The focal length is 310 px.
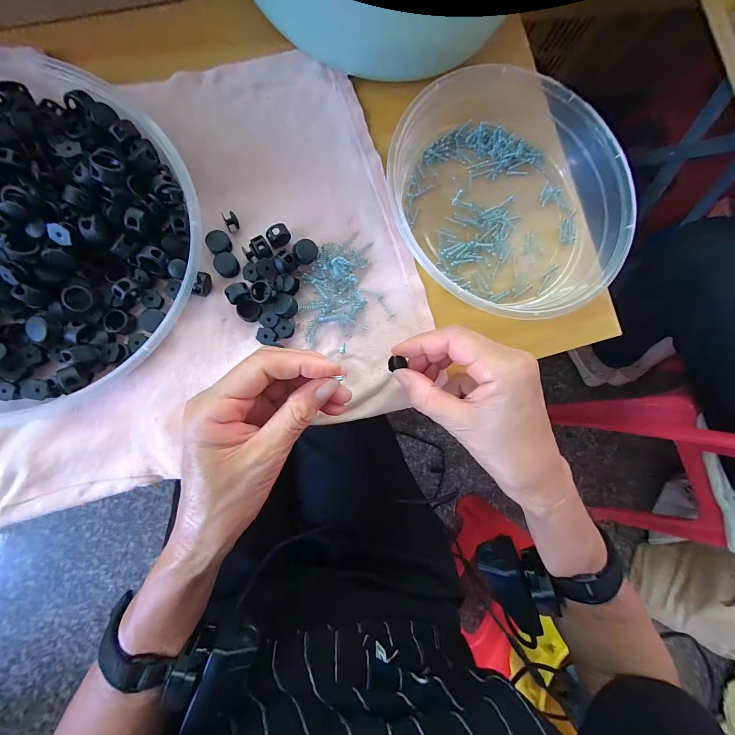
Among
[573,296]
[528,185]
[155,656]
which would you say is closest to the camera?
[155,656]

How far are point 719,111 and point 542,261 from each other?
627mm

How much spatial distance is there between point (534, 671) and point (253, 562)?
1.338 ft

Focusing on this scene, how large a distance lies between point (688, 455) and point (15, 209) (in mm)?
917

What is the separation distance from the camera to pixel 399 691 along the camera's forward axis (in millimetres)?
249

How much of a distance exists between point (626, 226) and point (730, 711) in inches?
50.22

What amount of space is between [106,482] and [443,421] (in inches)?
9.14

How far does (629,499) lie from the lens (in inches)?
33.82

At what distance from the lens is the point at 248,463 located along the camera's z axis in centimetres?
17.2

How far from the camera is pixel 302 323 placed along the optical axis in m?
0.247

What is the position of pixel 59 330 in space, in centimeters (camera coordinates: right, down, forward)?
(-20.5, -2.5, 20.9)

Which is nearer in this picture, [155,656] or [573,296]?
[155,656]

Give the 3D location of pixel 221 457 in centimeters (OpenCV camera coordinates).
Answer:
(-7.8, 4.8, 16.8)

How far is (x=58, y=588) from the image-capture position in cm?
65.2

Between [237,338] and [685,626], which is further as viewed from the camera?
[685,626]

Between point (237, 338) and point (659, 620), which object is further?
point (659, 620)

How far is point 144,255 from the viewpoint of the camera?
21.3 centimetres

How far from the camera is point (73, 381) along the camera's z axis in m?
0.200

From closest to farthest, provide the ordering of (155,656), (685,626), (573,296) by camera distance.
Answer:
(155,656)
(573,296)
(685,626)

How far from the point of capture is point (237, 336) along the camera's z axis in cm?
24.2

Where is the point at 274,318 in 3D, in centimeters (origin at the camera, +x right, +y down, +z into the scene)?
(-7.0, -3.7, 23.7)

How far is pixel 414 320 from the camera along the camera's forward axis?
259 mm

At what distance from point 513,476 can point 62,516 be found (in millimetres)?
916
